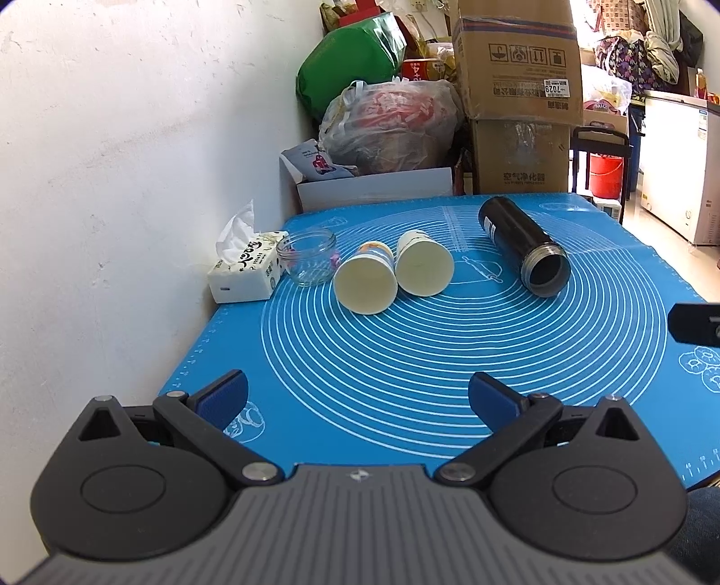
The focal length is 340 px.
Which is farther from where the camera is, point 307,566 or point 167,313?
point 167,313

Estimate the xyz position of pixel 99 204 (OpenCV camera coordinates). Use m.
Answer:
(-0.265, -0.091, 0.254)

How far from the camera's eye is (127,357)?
286mm

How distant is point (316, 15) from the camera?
0.976 m

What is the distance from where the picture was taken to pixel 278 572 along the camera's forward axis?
35 mm

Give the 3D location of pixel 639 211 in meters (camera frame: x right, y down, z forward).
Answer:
(1.818, -0.545, 1.586)

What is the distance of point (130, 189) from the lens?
29.6cm

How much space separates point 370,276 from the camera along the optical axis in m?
0.354

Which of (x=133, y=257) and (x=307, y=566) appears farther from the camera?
(x=133, y=257)

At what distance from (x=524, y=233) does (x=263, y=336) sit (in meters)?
0.328

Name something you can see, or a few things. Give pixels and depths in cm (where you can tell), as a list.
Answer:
- blue mat (405, 360): 30.4 cm
- tissue pack (245, 270): 41.4 cm
- black flask (524, 245): 34.3 cm
- glass jar (308, 261)

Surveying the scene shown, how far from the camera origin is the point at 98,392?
241 millimetres

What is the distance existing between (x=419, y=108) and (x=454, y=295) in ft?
1.736

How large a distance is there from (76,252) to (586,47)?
2960 mm

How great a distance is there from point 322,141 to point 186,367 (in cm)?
63.8

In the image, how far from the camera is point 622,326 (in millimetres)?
274

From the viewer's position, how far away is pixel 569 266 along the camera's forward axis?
31.4 centimetres

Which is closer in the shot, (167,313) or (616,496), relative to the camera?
(616,496)
